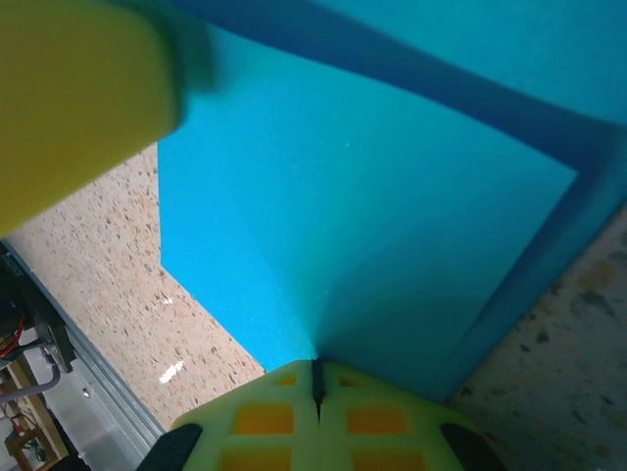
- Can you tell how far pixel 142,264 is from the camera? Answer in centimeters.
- 14.8 centimeters.
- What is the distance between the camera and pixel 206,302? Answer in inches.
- 4.8 inches.
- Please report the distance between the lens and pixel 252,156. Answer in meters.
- 0.081 meters.
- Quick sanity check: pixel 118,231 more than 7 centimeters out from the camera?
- Yes.
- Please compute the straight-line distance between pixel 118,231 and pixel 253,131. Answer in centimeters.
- 10.1 centimeters.
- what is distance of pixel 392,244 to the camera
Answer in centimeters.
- 6.5 centimeters.
